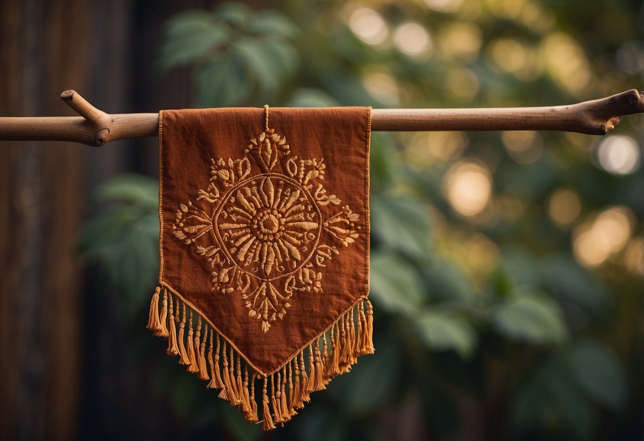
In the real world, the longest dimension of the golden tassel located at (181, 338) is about 5.6 centimetres.
